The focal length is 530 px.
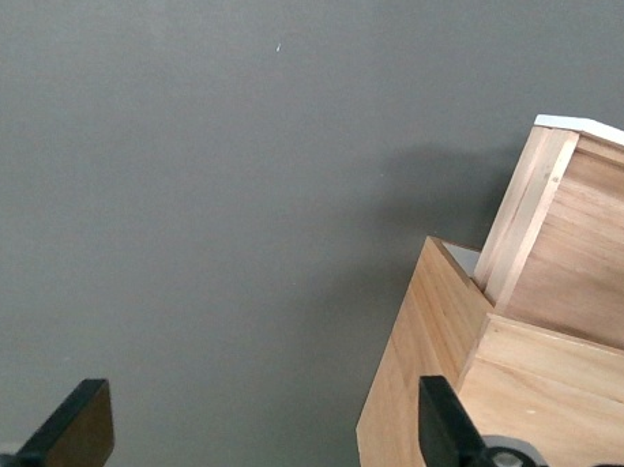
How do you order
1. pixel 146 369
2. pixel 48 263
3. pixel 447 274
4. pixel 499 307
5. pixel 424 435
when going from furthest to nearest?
pixel 146 369 → pixel 48 263 → pixel 447 274 → pixel 499 307 → pixel 424 435

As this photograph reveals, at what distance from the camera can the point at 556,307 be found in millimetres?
463

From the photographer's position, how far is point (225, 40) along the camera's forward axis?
51.9 cm

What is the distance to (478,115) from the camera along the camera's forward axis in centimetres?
54.2

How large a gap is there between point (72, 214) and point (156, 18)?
0.753ft

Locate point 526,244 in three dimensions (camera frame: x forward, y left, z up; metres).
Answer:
(0.396, -0.159, -0.008)

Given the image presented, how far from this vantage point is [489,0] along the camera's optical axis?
50.9 cm

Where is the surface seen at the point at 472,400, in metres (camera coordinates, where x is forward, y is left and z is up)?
(0.395, -0.118, -0.123)

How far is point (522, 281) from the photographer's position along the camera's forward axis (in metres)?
0.457

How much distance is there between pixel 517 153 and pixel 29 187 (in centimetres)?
52.4

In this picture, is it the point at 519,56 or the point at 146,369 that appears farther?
the point at 146,369

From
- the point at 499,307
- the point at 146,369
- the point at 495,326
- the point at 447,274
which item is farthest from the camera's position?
the point at 146,369

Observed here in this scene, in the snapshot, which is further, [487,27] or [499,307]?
[487,27]

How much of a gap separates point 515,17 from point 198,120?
1.096 feet

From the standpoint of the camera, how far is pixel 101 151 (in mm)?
552

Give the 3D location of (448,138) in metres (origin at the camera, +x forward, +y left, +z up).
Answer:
(0.549, -0.142, 0.100)

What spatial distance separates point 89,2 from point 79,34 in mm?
33

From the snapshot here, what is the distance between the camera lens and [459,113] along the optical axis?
0.541 m

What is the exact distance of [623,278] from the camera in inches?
17.93

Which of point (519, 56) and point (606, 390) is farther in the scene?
point (519, 56)

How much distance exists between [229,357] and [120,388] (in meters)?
0.141

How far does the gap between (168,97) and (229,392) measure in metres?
0.351

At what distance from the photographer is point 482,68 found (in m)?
0.528
